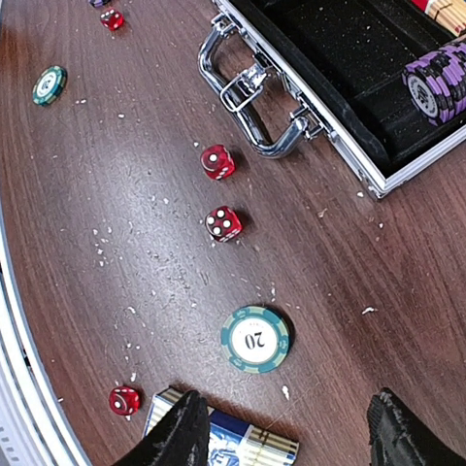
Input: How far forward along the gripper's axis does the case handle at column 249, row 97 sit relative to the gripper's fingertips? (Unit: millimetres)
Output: Approx. 139mm.
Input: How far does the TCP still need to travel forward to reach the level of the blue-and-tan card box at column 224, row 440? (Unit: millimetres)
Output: Around 36mm forward.
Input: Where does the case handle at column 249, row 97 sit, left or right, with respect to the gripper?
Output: Going by the photo, left.
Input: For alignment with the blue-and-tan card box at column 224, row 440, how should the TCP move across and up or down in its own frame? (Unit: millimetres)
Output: The gripper should go 35mm left and 87mm down.
